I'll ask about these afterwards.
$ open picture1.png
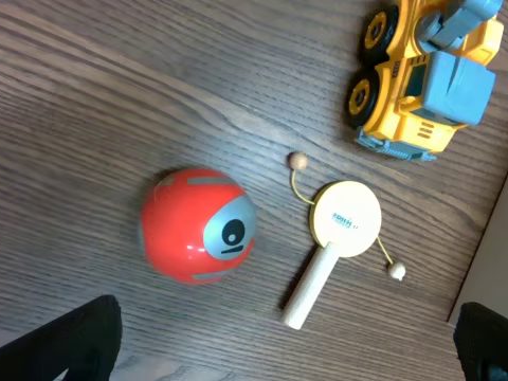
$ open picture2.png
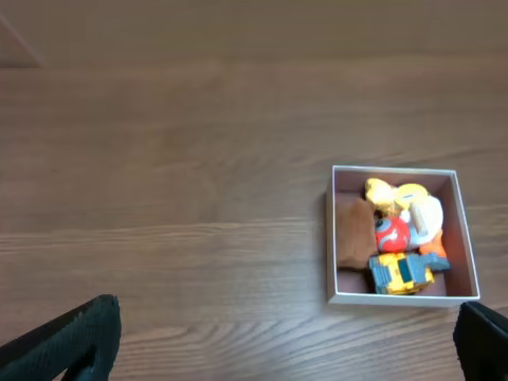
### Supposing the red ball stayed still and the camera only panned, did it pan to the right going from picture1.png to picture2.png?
no

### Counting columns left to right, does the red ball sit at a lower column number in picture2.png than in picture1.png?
no

